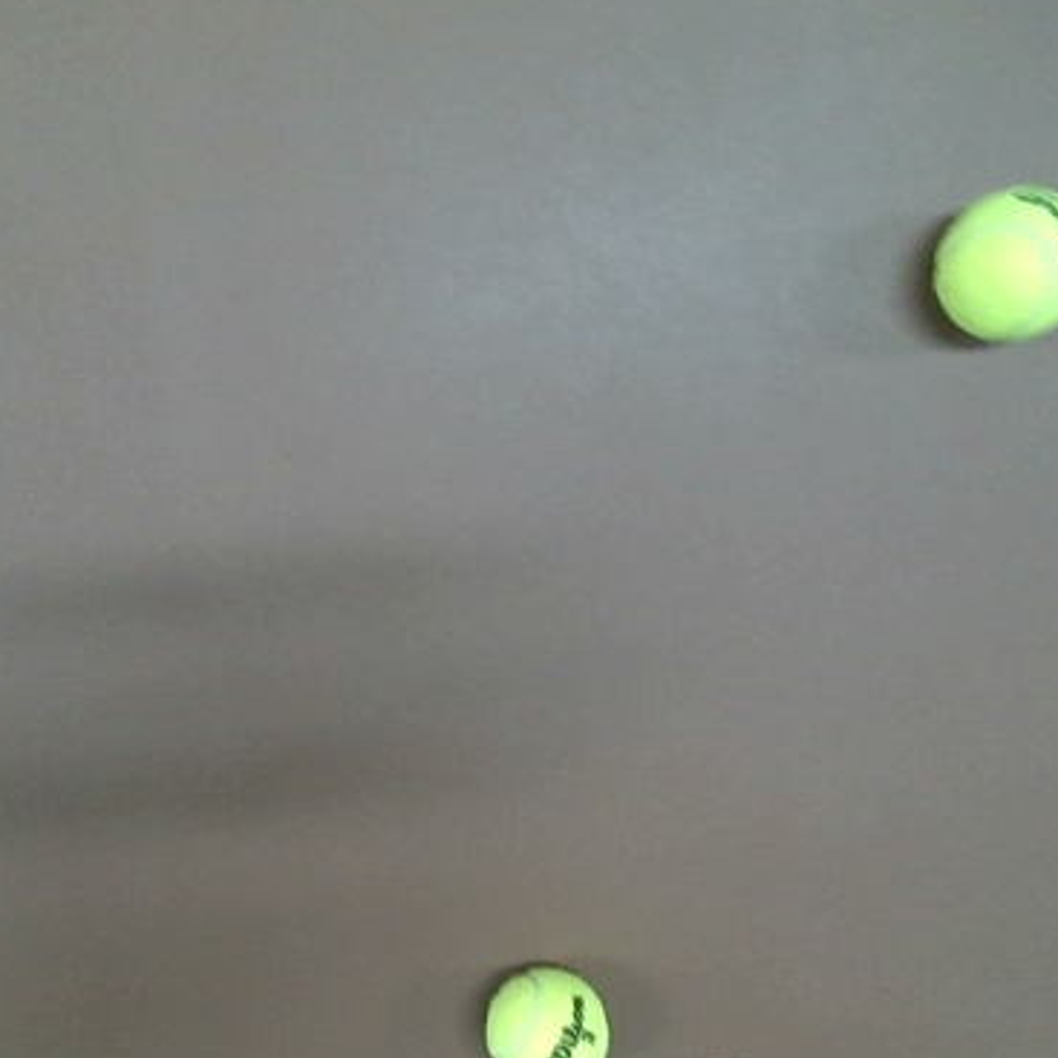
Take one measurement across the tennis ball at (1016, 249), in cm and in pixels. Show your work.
Real size: about 6.5 cm
Edges: (1016, 188), (1016, 338)
Size in pixels = 338 - 188 = 150 px
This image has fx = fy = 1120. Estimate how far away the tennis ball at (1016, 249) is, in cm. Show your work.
Depth = focal length * real size / size in pixels = 1120 * 6.5 / 150 = 48.5 cm
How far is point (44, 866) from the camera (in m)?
0.639
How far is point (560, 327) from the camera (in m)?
0.556
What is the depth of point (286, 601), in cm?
59.5
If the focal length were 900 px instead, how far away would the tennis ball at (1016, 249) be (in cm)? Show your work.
Depth = focal length * real size / size in pixels = 900 * 6.5 / 150 = 39.0 cm
